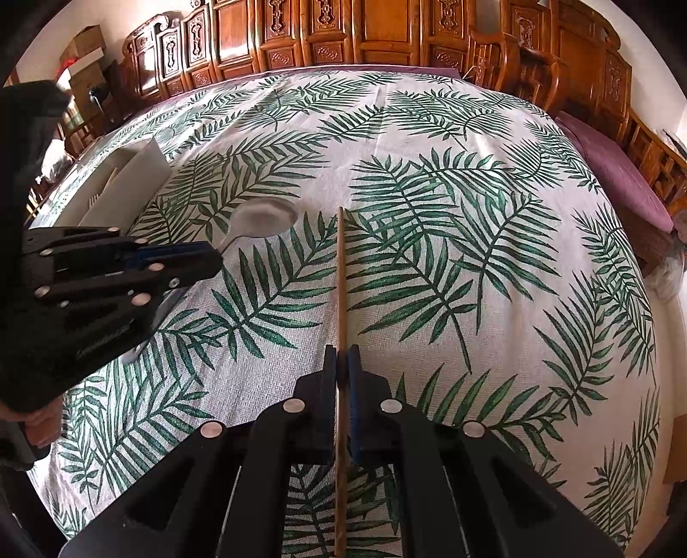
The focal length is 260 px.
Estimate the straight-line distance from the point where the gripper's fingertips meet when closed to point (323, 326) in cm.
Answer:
2.3

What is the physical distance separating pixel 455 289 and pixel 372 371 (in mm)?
67

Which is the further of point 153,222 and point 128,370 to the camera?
point 153,222

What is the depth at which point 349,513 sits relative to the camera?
3.59 inches

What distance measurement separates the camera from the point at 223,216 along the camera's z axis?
7.46 inches

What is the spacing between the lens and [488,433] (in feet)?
0.204

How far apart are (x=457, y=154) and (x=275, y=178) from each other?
17.1cm

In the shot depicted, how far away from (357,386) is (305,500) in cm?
6.9

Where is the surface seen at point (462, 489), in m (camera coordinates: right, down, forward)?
(0.034, 0.055, 0.052)

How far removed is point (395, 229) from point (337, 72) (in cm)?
40.9

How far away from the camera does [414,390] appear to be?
119mm

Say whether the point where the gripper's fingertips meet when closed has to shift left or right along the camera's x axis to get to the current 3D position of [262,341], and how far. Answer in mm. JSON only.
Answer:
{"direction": "left", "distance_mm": 44}

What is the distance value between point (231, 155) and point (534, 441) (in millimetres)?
347

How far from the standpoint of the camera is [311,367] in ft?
0.422

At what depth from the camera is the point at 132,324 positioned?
0.084 m

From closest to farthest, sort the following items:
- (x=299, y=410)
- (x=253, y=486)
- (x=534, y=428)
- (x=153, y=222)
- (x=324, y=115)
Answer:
(x=253, y=486)
(x=299, y=410)
(x=534, y=428)
(x=153, y=222)
(x=324, y=115)

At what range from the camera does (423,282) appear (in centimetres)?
14.8

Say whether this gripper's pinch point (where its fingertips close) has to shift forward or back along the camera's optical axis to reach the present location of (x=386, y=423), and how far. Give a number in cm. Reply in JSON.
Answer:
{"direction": "back", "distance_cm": 5.6}

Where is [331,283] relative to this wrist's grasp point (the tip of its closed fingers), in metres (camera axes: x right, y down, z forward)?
(-0.007, -0.041, 0.023)

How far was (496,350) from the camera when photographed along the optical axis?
0.406 ft

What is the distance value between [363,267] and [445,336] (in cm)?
6.1

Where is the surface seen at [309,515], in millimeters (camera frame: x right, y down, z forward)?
(-15, 108, 92)

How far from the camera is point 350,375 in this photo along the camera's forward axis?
0.323ft

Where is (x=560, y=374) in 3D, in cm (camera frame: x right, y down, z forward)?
(12.9, 5.0, 11.0)

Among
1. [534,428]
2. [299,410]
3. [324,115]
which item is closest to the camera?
[299,410]

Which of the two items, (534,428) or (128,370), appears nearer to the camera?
(534,428)

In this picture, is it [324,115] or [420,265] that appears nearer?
[420,265]
